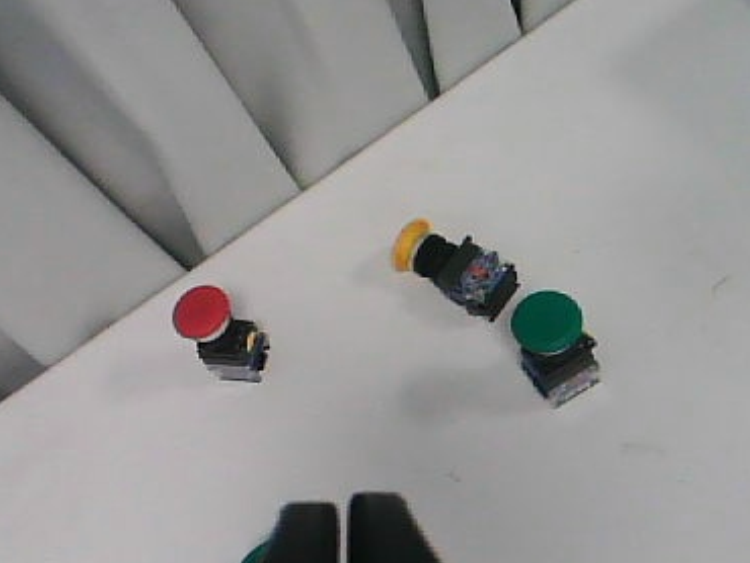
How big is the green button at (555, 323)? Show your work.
Real span ≈ 3.8 cm
Edges: (511, 323), (582, 323)
Apparent span = 582 - 511 = 71 px
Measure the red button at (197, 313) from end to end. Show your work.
Real span ≈ 3.7 cm
Edges: (173, 313), (230, 313)
Apparent span = 230 - 173 = 57 px
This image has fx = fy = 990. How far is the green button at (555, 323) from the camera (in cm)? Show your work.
Distance = focal length · real span / apparent span = 990 · 3.8 / 71 = 53.0 cm
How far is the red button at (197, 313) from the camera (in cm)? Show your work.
Distance = focal length · real span / apparent span = 990 · 3.7 / 57 = 64.3 cm
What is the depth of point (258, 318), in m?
0.701
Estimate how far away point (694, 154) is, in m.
0.651
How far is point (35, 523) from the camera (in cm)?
68.2
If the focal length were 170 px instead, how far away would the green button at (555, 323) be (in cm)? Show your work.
Distance = focal length · real span / apparent span = 170 · 3.8 / 71 = 9.1 cm
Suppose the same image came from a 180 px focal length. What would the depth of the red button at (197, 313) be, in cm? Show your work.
Distance = focal length · real span / apparent span = 180 · 3.7 / 57 = 11.7 cm
